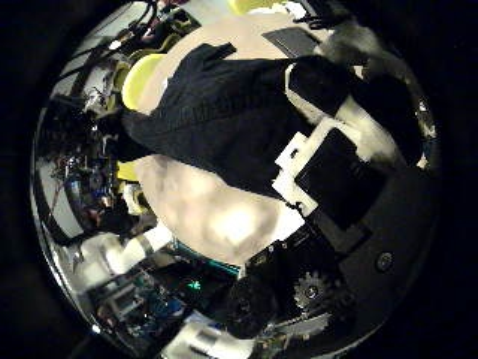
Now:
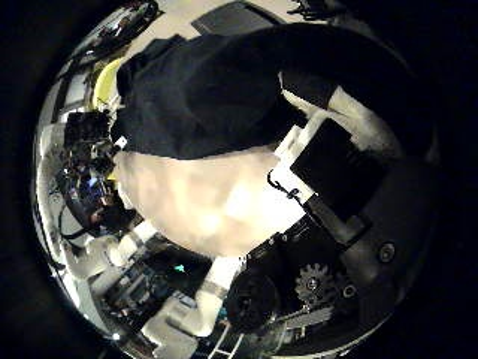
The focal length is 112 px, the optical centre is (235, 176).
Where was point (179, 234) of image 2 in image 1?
[215, 241]
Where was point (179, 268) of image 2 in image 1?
[196, 286]
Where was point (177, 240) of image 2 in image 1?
[205, 249]
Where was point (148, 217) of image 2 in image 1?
[169, 221]
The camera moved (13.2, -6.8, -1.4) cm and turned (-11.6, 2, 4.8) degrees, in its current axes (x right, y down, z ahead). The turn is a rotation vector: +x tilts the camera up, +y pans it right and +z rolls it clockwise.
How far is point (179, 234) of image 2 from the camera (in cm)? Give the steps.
Match in image 1: (215, 241)
Lens distortion: too large to triangulate
Estimated depth ≈ 33.2 cm
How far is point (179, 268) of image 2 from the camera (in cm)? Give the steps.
Match in image 1: (196, 286)
Lens distortion: too large to triangulate
Estimated depth ≈ 42.5 cm
